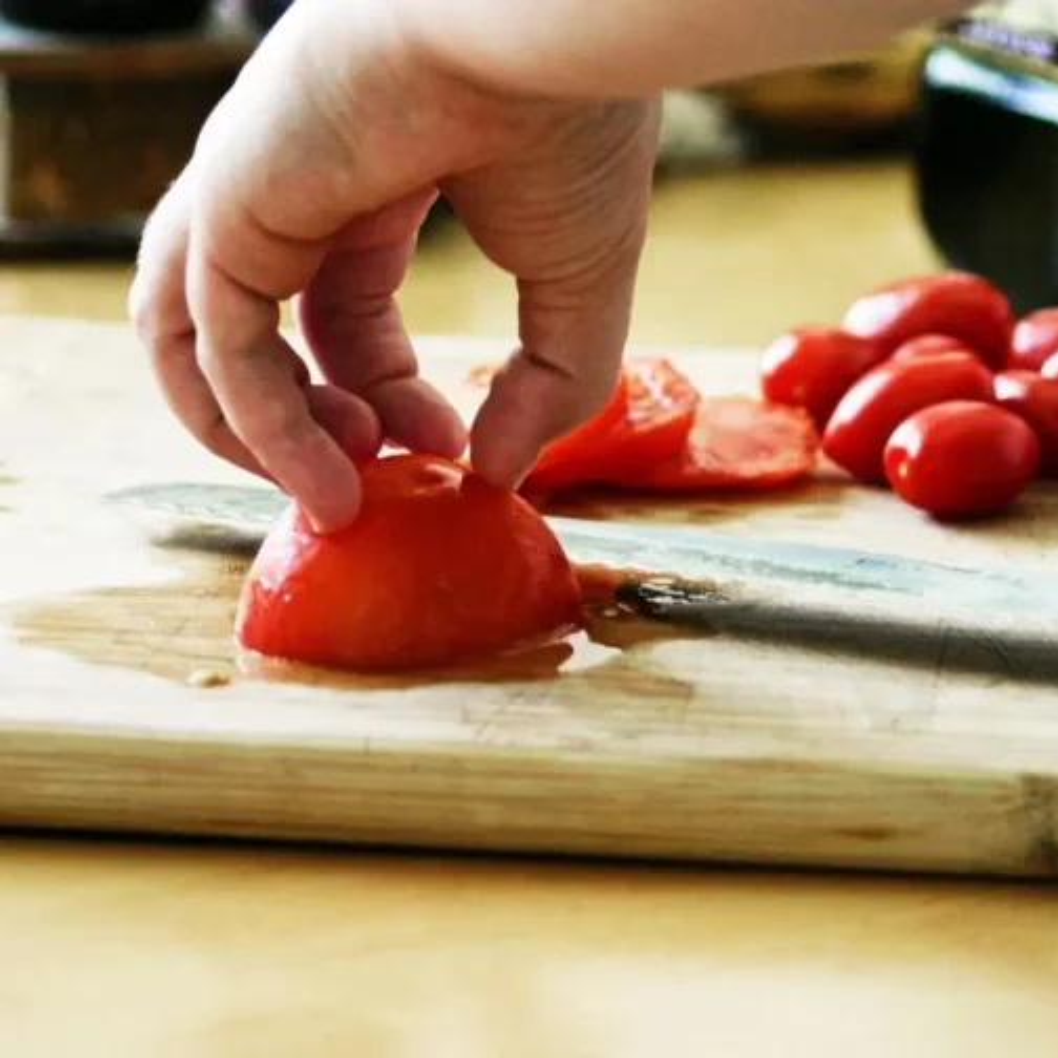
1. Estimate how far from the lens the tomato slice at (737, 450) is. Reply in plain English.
The tomato slice at (737, 450) lies at roughly 78.7 cm from the camera.
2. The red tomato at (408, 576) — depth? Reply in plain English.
The red tomato at (408, 576) sits 66.7 cm from the camera.
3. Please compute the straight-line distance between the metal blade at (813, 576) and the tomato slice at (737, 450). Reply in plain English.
From the metal blade at (813, 576) to the tomato slice at (737, 450) it is 10.1 cm.
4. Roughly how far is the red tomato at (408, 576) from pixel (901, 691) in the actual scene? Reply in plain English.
Measured point to point, the red tomato at (408, 576) and pixel (901, 691) are 9.5 cm apart.
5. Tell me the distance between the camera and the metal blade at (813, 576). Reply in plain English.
From the look of it, the metal blade at (813, 576) is 69.1 cm from the camera.
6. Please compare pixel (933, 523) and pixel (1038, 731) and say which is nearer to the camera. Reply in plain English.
Between pixel (933, 523) and pixel (1038, 731), the one closer to the camera is pixel (1038, 731).
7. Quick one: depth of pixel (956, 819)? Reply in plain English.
The distance from the camera to pixel (956, 819) comes out to 62.0 cm.
